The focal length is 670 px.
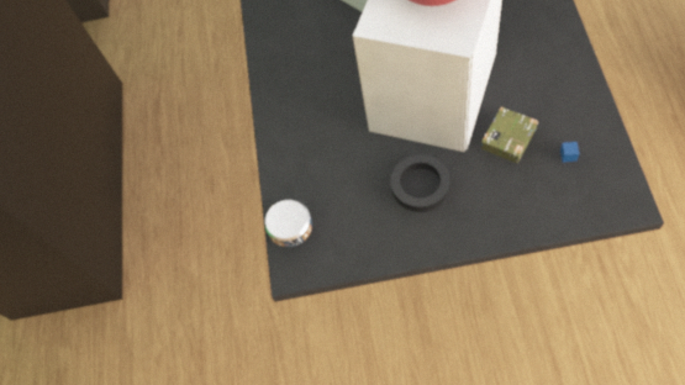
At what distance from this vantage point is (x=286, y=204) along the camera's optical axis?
49.38 inches

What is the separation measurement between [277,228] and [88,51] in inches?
55.46

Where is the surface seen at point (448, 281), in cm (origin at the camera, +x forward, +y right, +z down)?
(205.2, 32.8, 27.5)

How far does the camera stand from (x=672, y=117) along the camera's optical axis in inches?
87.28

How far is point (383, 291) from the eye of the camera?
6.775ft

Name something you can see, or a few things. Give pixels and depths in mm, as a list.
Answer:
- can (288,222): 1236 mm
- box (509,135): 1270 mm

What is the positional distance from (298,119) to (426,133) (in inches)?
10.72

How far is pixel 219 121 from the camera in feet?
8.032

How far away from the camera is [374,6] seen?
1123mm

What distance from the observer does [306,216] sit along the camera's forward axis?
1.237 m

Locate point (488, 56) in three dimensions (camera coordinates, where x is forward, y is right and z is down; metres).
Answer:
(1.270, 0.275, -0.257)

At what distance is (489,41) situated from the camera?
1.229m

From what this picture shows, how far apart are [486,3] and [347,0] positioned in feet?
1.561

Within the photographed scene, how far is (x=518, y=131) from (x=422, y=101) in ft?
0.693

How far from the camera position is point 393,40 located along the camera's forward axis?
1085 millimetres
